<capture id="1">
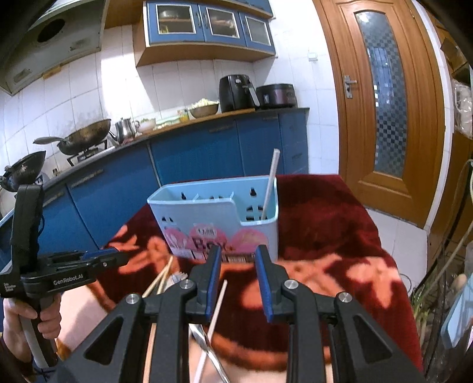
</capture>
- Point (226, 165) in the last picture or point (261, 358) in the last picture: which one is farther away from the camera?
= point (226, 165) in the last picture
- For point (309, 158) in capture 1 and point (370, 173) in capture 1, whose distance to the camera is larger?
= point (309, 158) in capture 1
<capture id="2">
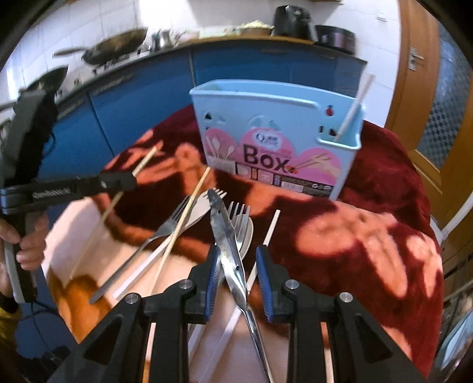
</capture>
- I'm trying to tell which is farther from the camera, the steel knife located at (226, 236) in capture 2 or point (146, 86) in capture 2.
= point (146, 86) in capture 2
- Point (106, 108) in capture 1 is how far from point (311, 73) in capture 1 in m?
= 1.489
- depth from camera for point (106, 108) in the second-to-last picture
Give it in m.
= 0.796
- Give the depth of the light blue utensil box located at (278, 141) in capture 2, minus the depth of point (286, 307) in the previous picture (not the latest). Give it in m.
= 0.103
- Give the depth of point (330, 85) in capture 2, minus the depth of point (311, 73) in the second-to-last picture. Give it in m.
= -0.230
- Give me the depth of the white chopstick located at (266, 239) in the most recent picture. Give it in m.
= 0.162
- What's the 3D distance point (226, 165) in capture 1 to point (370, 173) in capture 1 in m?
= 1.089
